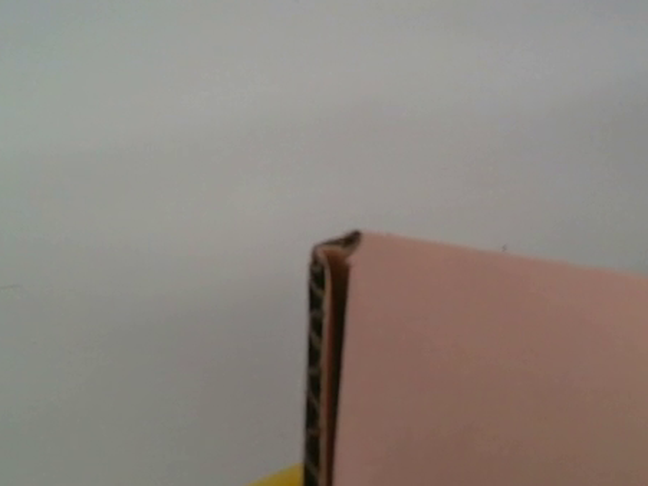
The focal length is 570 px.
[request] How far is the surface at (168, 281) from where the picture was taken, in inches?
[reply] It's roughly 10.1 inches from the lens.
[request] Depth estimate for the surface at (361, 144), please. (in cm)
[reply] I'd estimate 31.8 centimeters.
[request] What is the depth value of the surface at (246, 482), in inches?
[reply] 8.2 inches, roughly.
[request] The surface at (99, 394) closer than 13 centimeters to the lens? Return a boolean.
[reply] false
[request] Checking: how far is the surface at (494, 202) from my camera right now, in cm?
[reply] The surface at (494, 202) sits about 30.3 centimeters away.
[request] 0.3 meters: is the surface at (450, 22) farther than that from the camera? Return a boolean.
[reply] true
